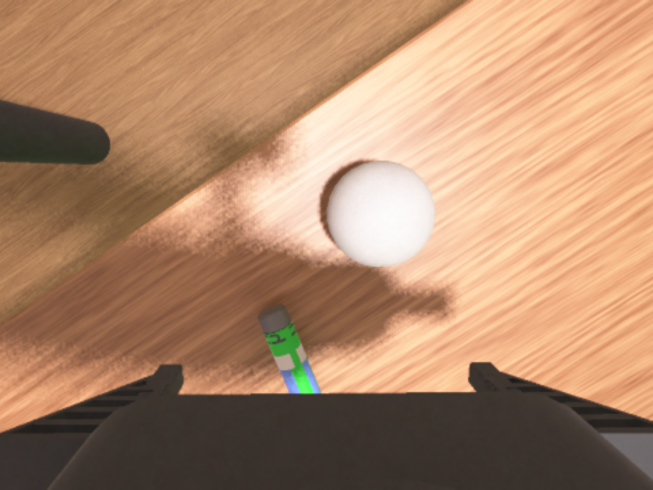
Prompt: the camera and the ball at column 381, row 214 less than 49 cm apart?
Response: Yes.

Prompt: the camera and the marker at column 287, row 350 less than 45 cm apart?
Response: Yes.

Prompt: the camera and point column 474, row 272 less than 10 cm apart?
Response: No.

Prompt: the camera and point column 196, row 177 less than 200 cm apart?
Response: Yes.

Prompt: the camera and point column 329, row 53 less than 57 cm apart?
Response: No.

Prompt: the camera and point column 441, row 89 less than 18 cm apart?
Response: No.

